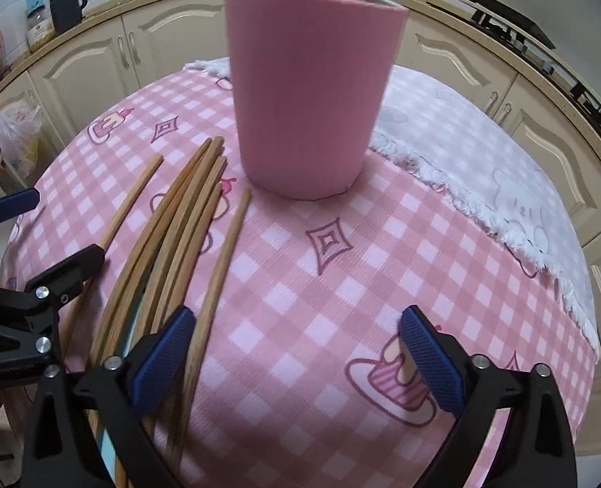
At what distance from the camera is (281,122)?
0.341 ft

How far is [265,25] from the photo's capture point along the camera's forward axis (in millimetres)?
64

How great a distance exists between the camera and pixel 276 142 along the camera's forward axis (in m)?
0.115

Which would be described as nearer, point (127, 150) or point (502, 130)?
point (127, 150)

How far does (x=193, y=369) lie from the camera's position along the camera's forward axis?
3.91 inches

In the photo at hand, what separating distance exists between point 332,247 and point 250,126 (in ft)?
0.244

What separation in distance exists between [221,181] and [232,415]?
0.130 metres

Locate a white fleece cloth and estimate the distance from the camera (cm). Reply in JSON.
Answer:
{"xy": [484, 159], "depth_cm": 18.5}

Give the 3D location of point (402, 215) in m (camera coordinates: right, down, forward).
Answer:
(0.063, -0.017, 0.149)

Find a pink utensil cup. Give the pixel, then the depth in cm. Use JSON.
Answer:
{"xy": [311, 92], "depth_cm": 8.8}

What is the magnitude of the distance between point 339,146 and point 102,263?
0.143m

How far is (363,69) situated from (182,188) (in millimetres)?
118

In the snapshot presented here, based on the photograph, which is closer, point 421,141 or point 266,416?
point 266,416

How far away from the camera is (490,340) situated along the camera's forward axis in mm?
113

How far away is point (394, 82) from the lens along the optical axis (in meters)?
0.236

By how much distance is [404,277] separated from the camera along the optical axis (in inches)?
5.11

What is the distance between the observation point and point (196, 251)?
0.412 feet

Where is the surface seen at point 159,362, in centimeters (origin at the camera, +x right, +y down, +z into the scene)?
(-5.0, 4.2, 7.5)

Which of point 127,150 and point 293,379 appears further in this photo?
point 127,150
